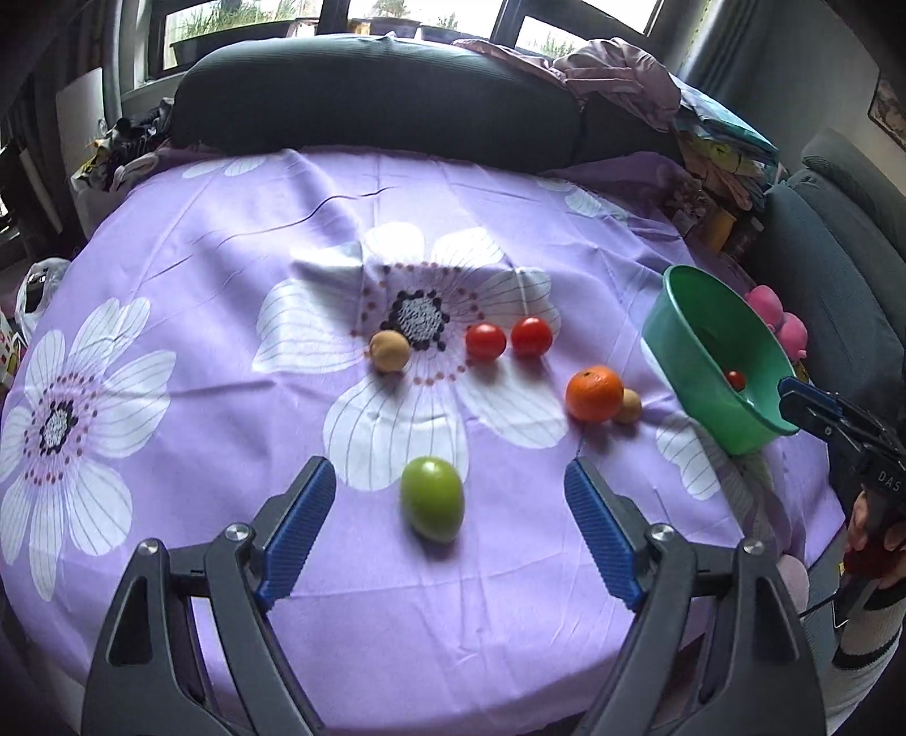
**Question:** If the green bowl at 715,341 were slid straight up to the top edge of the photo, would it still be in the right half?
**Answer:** Yes.

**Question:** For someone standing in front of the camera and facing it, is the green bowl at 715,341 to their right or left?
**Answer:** Left.

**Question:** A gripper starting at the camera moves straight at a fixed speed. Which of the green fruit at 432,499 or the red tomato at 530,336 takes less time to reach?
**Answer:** The green fruit.

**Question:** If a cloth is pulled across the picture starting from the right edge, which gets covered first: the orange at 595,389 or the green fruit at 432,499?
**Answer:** The orange.

